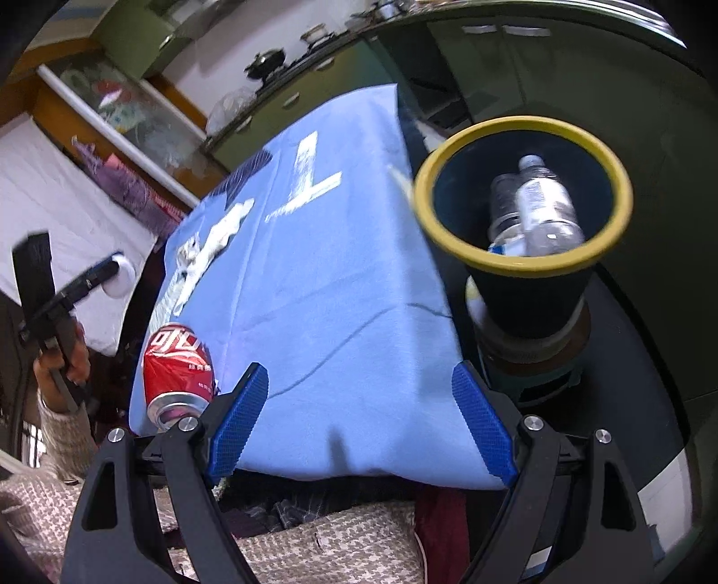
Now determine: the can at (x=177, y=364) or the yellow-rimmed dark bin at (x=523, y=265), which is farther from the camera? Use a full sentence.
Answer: Of the can at (x=177, y=364) and the yellow-rimmed dark bin at (x=523, y=265), the more distant from the viewpoint is the can.
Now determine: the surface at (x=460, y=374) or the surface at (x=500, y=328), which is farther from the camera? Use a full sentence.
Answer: Of the surface at (x=460, y=374) and the surface at (x=500, y=328), the more distant from the viewpoint is the surface at (x=500, y=328).
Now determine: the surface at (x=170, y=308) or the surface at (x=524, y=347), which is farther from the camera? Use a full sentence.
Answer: Of the surface at (x=170, y=308) and the surface at (x=524, y=347), the more distant from the viewpoint is the surface at (x=170, y=308).
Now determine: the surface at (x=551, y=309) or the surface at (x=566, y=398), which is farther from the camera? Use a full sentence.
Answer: Of the surface at (x=551, y=309) and the surface at (x=566, y=398), the more distant from the viewpoint is the surface at (x=566, y=398).
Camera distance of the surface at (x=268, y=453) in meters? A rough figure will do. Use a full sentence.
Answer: Measured from the camera, the surface at (x=268, y=453) is 0.17 m away.
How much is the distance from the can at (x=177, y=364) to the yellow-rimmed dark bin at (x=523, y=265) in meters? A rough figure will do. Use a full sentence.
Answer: From the can at (x=177, y=364) to the yellow-rimmed dark bin at (x=523, y=265) it is 0.31 m.
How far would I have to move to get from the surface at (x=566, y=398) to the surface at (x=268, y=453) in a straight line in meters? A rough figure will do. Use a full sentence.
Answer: A string stretched from the surface at (x=566, y=398) to the surface at (x=268, y=453) would measure 0.75 m.
